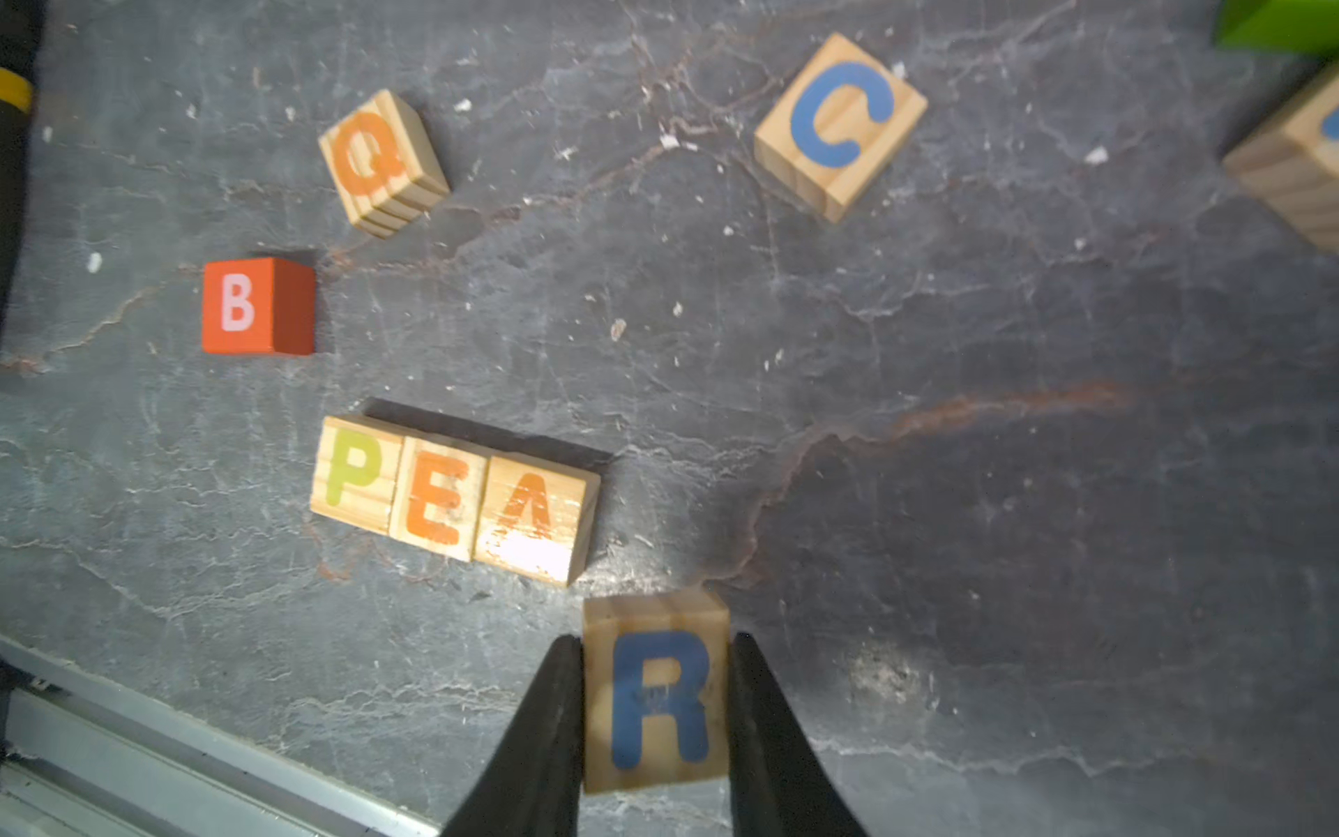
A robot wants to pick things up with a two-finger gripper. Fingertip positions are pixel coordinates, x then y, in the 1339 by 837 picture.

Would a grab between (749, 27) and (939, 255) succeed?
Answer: Yes

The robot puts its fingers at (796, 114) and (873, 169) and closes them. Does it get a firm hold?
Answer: No

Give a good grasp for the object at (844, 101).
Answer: [[759, 84], [909, 205]]

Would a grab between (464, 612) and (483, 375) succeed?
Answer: Yes

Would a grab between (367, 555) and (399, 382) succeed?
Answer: Yes

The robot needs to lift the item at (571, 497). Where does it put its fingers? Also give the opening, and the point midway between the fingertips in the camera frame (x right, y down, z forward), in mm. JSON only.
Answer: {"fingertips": [[447, 577], [476, 405]], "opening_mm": 53, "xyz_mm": [-64, 26, 151]}

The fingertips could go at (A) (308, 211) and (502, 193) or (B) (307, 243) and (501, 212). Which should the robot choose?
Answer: A

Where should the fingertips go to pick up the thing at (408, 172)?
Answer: [[338, 213], [460, 130]]

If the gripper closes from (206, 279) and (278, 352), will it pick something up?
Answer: No

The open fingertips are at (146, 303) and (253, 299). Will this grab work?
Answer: No

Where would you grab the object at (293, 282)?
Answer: [[270, 214], [271, 416]]

